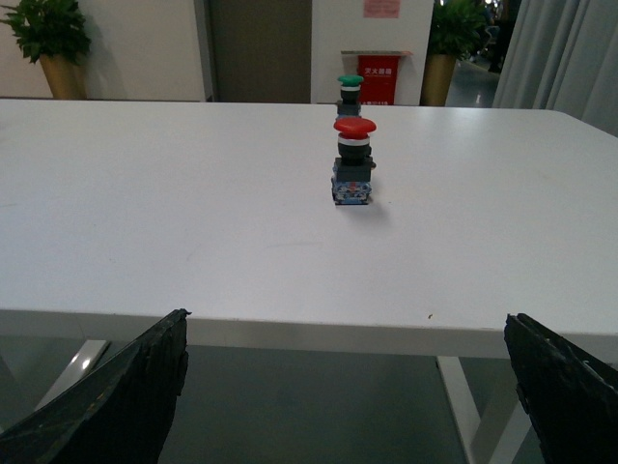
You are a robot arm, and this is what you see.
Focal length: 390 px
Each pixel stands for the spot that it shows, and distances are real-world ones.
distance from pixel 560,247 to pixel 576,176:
0.189 m
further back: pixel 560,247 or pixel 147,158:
pixel 147,158
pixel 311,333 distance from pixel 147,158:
0.359 m
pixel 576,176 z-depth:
0.450 m
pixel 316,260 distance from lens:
0.298 m
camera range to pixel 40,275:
0.283 m
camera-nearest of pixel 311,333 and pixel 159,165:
pixel 311,333
